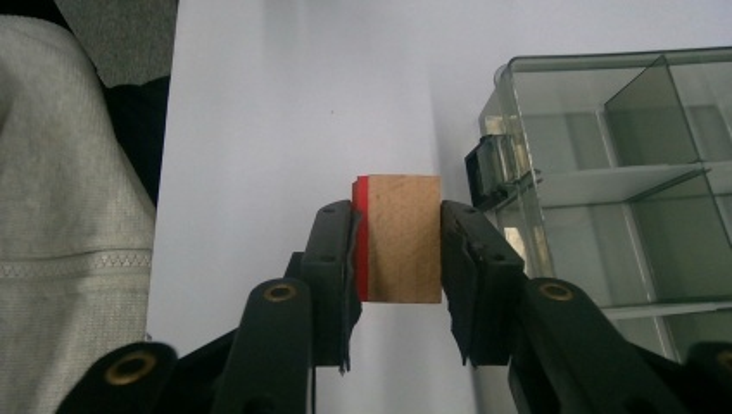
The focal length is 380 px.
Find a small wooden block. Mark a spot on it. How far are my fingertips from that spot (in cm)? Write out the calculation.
Where the fingertips would meet: pixel (395, 228), depth ≈ 11.2 cm
Small wooden block: pixel (397, 250), depth ≈ 8.7 cm
Ahead = object depth − fingertip depth = 8.7 − 11.2 = -2.5 cm
Right of the fingertips ≈ -0.1 cm
Down from the fingertips ≈ 0.4 cm
Distance = √(ahead² + right² + down²) = √((-2.5)² + (-0.1)² + 0.4²) = 2.5 cm
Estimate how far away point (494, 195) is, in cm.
14.7
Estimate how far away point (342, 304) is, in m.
0.070
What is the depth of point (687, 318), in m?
0.144
